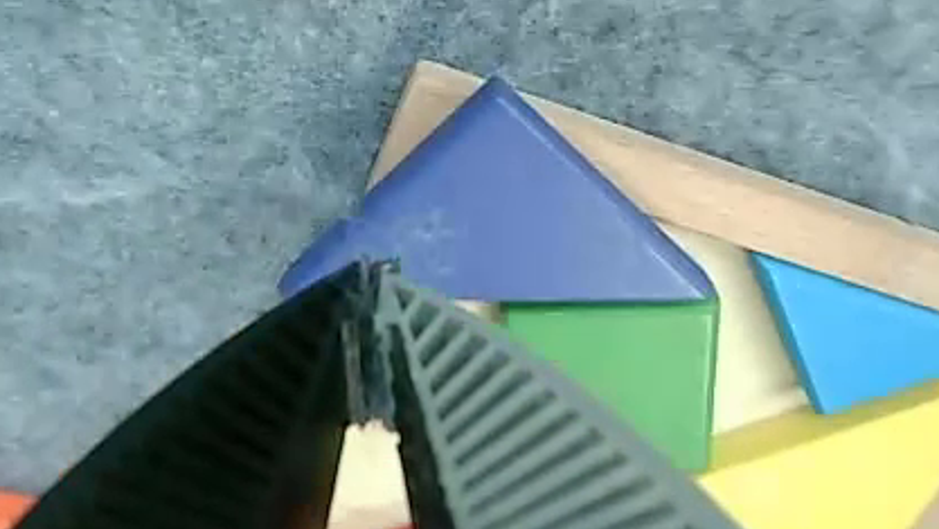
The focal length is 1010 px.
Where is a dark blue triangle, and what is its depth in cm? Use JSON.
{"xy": [492, 212], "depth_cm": 15.2}
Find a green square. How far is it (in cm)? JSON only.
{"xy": [640, 359], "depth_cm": 16.3}
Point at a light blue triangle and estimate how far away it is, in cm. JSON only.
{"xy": [861, 345], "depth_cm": 16.5}
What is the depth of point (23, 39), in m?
0.16
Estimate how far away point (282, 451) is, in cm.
9.8
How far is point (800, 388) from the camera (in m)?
0.17
